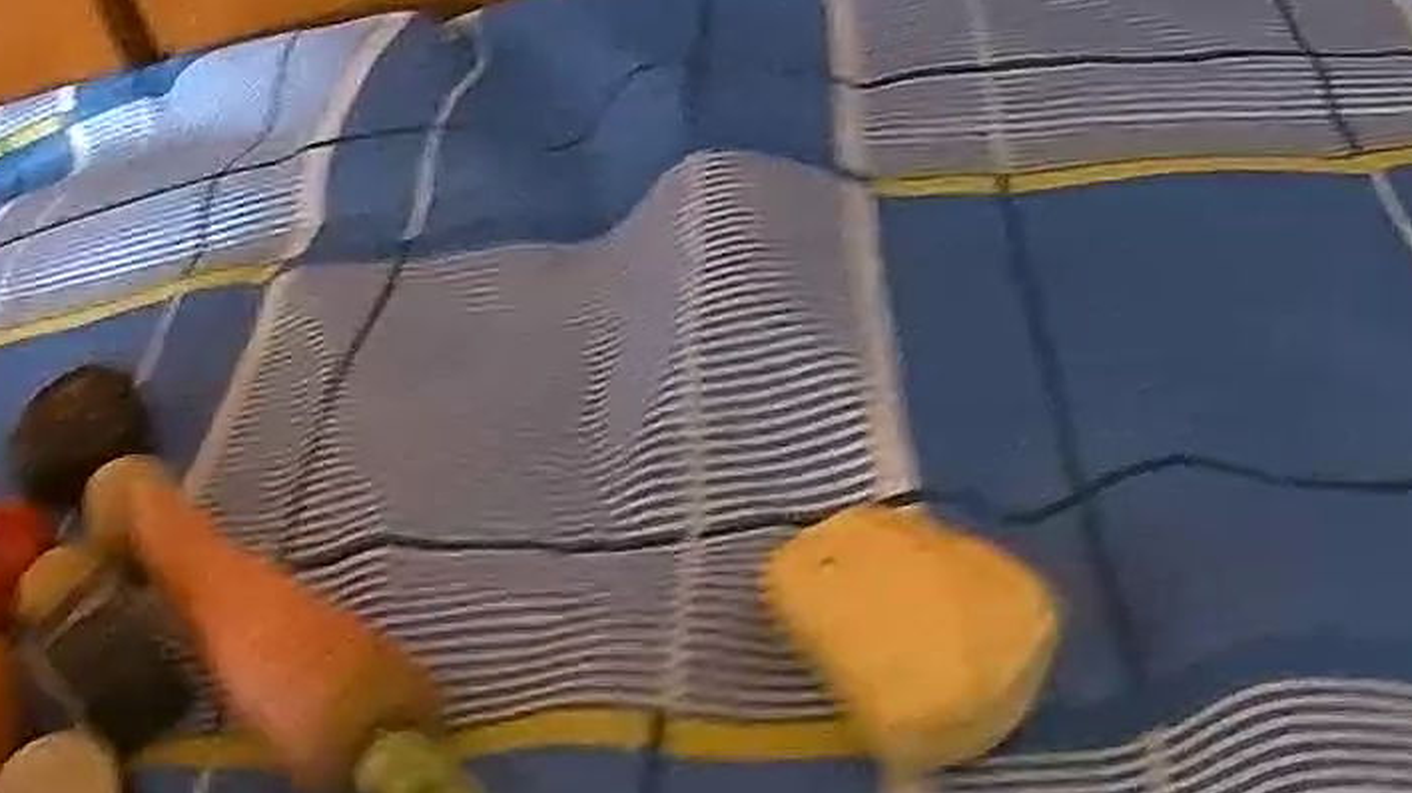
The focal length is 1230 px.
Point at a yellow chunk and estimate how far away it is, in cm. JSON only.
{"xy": [928, 630], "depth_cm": 18.4}
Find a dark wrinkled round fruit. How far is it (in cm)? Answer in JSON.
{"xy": [86, 415], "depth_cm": 26.8}
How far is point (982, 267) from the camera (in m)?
0.271
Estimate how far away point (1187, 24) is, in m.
0.320
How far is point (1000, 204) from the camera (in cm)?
28.7
